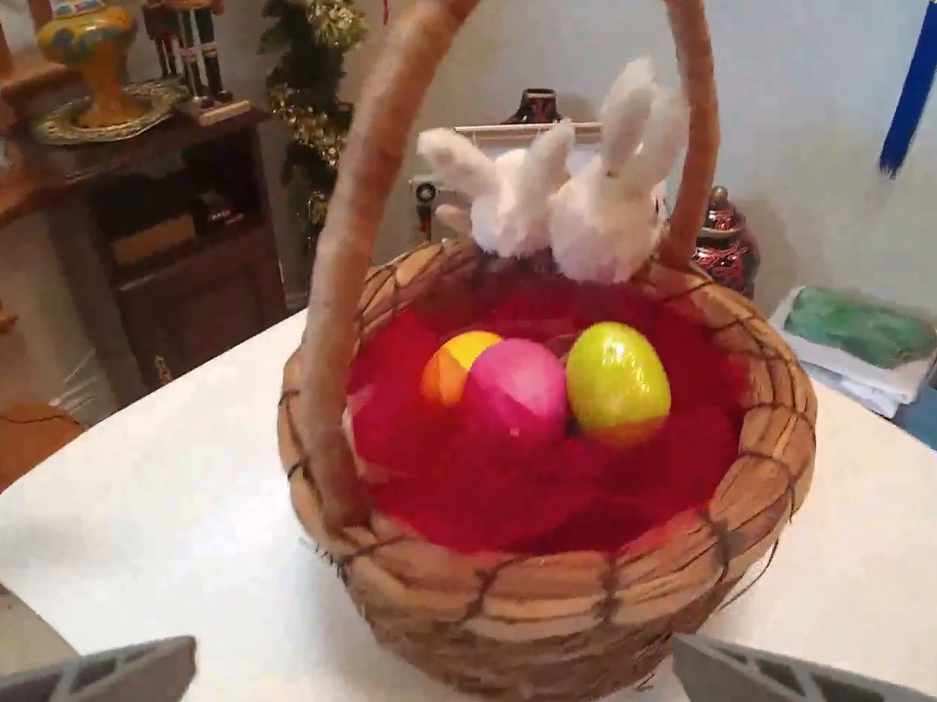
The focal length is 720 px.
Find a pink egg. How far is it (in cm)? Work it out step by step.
Location: (517, 382)
Edge pixels: (467, 379), (567, 402)
Size in pixels = √((567 - 467)² + (402 - 379)²) = 103 px
True size ≈ 3.9 cm
Distance from the camera = focal length × true size / size in pixels = 720 × 3.9 / 103 = 27.3 cm
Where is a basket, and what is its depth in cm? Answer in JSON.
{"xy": [503, 625], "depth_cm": 23.0}
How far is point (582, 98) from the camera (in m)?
1.435
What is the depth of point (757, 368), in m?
0.304
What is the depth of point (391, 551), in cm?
24.0
